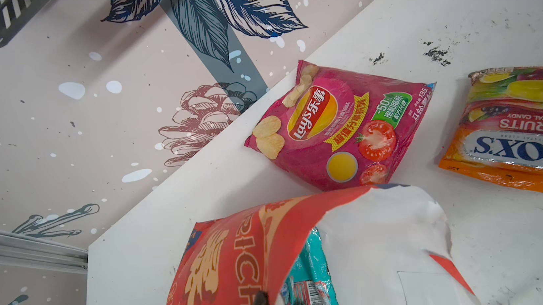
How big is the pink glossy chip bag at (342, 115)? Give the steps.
Physical size: about 18.7 cm
Endpoints: (307, 181), (364, 74)
Size in the image = sqrt((364 - 307)^2 + (181 - 74)^2) = 121 px
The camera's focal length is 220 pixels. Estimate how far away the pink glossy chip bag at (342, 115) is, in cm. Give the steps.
Distance = focal length * physical size / size in the image = 220 * 18.7 / 121 = 34.0 cm
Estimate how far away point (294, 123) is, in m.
0.39
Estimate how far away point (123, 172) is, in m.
0.51
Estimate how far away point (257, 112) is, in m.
0.51
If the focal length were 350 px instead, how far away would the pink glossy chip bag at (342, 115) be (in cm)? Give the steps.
Distance = focal length * physical size / size in the image = 350 * 18.7 / 121 = 54.1 cm
